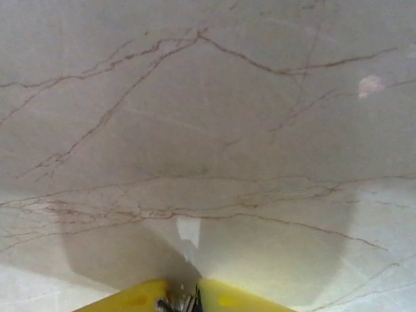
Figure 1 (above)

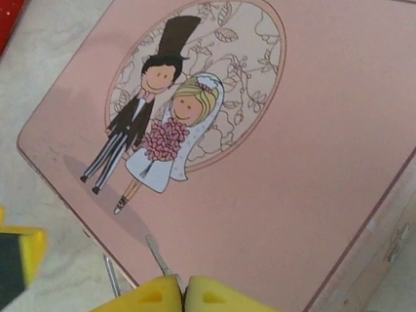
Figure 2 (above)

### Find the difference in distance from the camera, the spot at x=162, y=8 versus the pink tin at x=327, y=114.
Just about 0.084 m.

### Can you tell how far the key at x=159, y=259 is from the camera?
I'd say 0.178 m.

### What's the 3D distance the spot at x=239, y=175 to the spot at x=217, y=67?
~0.066 m

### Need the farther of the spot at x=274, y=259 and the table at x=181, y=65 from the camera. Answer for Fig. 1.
The farther one is the spot at x=274, y=259.

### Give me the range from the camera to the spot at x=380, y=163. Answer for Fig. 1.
About 0.072 m from the camera.

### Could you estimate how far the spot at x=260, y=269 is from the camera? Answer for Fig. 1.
About 0.087 m from the camera.

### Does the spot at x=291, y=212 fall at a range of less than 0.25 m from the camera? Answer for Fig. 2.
Yes

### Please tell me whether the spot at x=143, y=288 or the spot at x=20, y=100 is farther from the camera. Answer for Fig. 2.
I'd go with the spot at x=20, y=100.

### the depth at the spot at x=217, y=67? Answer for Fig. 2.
The depth is 0.208 m.

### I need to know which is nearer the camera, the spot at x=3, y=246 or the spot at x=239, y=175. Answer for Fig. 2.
The spot at x=239, y=175 is closer to the camera.

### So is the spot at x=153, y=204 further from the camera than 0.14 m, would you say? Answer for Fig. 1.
No

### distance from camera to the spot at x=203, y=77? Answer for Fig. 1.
Maybe 0.066 m.

